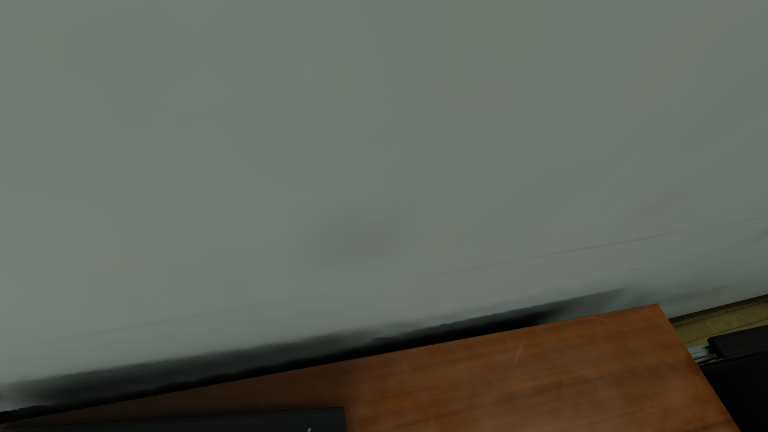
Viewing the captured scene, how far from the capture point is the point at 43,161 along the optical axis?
15.2 centimetres

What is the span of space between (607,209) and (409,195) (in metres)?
0.225

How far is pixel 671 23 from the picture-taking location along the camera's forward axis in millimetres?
171

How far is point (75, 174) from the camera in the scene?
0.161 metres

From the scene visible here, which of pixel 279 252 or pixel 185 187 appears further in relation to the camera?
pixel 279 252

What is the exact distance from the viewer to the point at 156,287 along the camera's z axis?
0.856ft

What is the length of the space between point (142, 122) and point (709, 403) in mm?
728

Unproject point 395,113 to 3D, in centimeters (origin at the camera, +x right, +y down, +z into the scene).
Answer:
(0.6, -5.2, 17.6)

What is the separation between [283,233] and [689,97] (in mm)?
281

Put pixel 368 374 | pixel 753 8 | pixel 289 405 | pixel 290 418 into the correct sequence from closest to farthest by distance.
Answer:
pixel 753 8, pixel 290 418, pixel 289 405, pixel 368 374

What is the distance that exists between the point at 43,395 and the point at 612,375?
72.4 cm

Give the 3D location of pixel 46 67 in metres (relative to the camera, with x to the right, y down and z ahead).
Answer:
(-0.118, -0.052, 0.122)

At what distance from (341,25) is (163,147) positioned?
9.9cm

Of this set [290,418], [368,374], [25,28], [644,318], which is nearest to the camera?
[25,28]

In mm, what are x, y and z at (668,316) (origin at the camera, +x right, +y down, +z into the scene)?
(1061, 375, 1297)

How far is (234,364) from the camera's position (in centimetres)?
47.6

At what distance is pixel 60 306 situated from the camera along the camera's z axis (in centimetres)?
25.1

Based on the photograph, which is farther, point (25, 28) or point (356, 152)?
point (356, 152)

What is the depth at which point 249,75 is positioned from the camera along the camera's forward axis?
142 millimetres

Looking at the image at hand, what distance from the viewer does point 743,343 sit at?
26.01 inches

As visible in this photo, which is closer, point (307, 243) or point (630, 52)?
point (630, 52)

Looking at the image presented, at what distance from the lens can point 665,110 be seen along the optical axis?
22.9 centimetres

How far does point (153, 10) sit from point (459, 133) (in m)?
0.148
